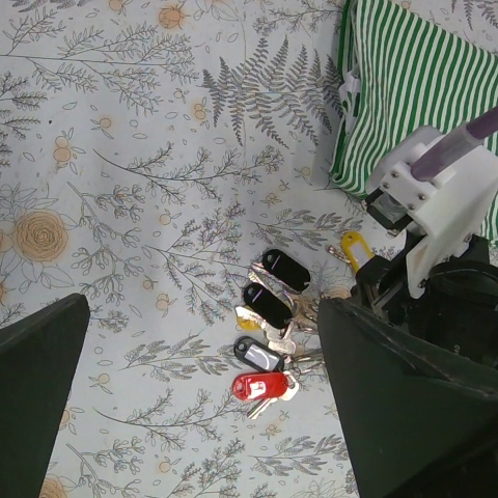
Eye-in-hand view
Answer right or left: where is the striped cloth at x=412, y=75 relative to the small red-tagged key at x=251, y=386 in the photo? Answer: right
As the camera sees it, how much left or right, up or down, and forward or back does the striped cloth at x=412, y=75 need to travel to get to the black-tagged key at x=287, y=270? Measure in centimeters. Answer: left: 12.6 cm / down: 18.5 cm / back: 3.0 cm
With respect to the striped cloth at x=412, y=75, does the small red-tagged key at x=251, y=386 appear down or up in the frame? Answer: down
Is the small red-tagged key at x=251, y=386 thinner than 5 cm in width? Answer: yes
